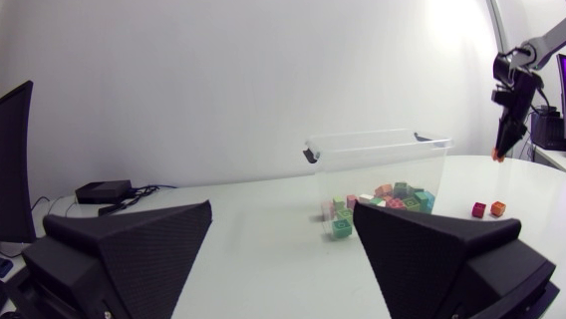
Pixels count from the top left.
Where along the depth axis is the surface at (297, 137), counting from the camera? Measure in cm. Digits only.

79.1

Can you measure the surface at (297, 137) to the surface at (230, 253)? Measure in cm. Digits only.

49.8

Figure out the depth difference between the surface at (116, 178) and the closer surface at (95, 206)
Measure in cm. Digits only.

16.1

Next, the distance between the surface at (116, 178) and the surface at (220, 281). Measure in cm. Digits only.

74.9

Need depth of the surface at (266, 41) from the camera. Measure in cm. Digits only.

69.5

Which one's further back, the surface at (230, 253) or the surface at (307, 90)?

surface at (307, 90)

